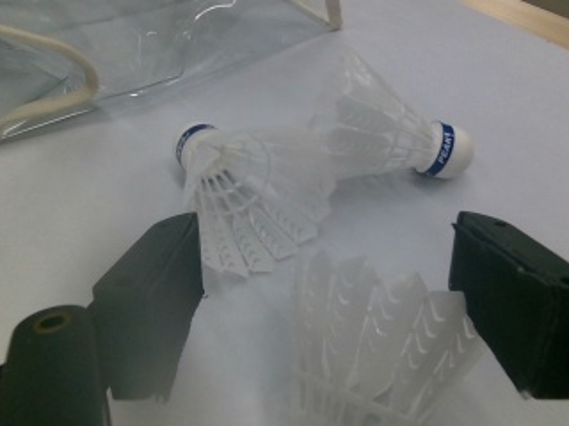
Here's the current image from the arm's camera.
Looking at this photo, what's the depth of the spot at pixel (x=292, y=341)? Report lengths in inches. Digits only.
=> 5.5
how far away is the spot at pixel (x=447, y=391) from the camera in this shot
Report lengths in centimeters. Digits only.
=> 11.4
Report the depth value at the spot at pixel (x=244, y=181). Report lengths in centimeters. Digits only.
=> 19.1
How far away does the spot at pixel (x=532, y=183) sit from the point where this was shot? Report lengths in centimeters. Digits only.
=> 19.2
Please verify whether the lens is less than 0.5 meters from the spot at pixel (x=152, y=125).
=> Yes.
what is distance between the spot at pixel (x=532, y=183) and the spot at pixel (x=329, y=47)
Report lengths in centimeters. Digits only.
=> 16.2
